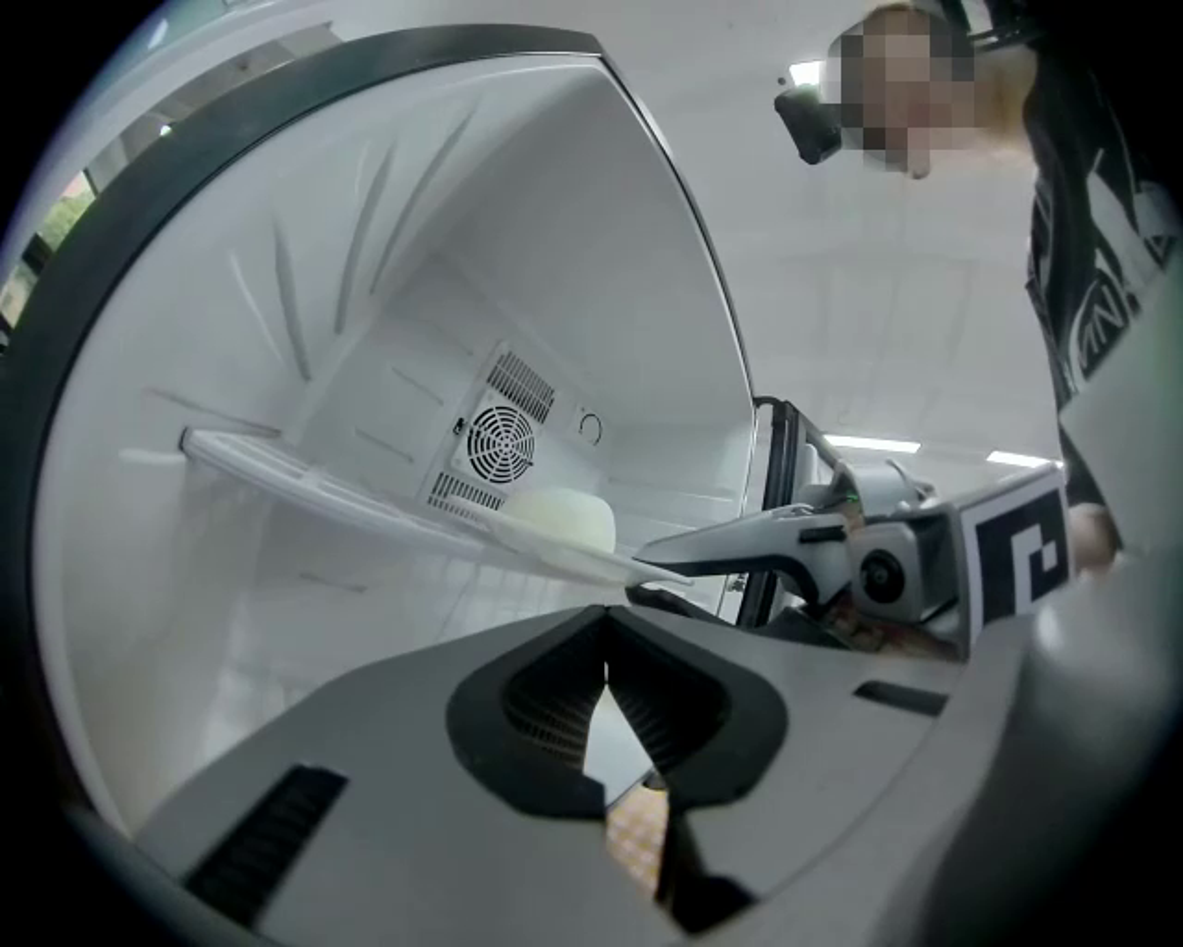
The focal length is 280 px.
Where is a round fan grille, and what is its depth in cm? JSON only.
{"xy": [500, 435], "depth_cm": 28.4}
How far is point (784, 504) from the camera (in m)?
0.274
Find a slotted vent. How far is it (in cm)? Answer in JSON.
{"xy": [511, 376], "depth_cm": 29.1}
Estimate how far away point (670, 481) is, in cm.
35.3
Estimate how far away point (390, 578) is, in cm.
21.0
